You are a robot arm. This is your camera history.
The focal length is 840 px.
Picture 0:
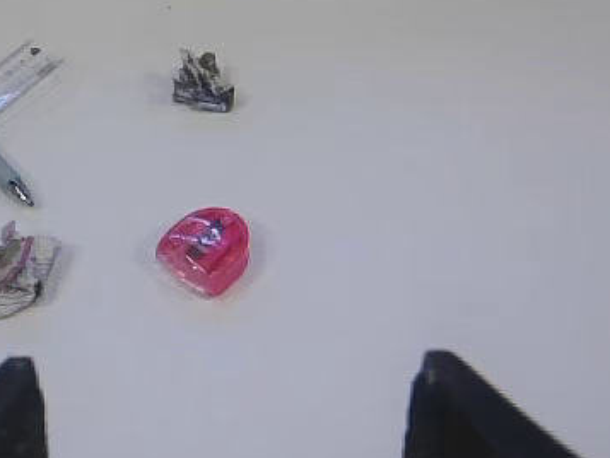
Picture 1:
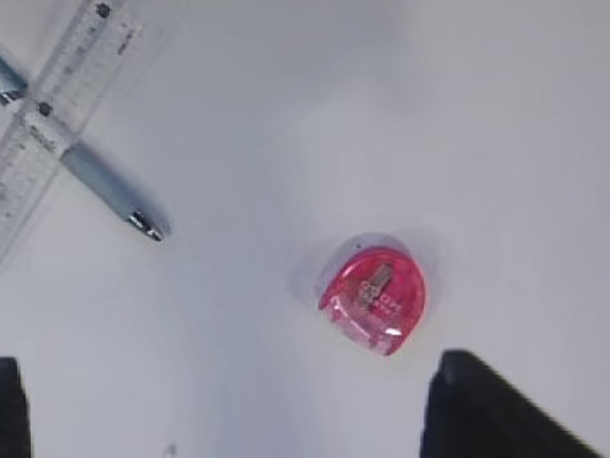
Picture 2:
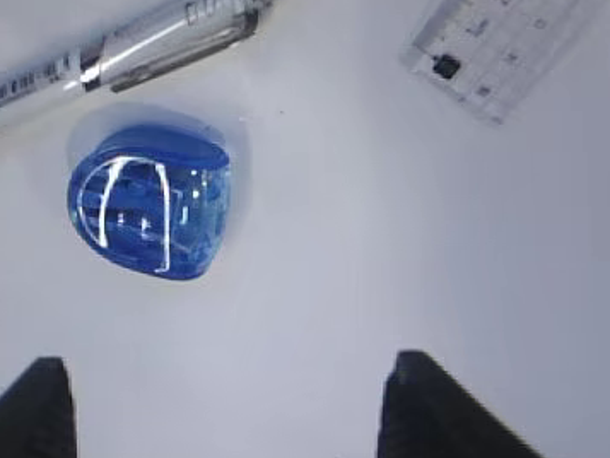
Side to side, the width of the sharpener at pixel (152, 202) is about 1.6 in.
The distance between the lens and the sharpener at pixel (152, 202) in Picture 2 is 8.3 in.
